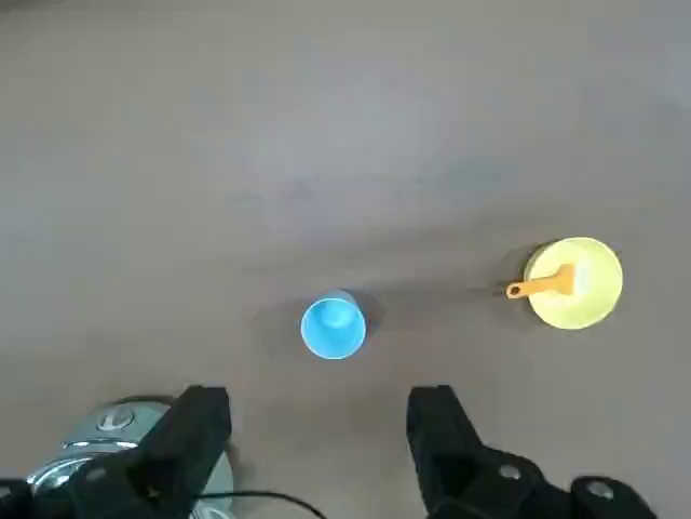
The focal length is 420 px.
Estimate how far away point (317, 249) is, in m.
0.561
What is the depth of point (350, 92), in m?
0.525
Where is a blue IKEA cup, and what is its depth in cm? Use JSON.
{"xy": [335, 324], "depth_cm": 57.4}
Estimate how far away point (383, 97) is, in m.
0.526
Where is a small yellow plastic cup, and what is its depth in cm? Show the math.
Pixel: (598, 281)
Edge pixels: (561, 240), (589, 325)
Size in the image = sqrt((589 - 561)^2 + (325 - 240)^2) = 89 px
Real size: about 11.4 cm
Depth = focal length * real size / size in the image = 420 * 11.4 / 89 = 53.8 cm
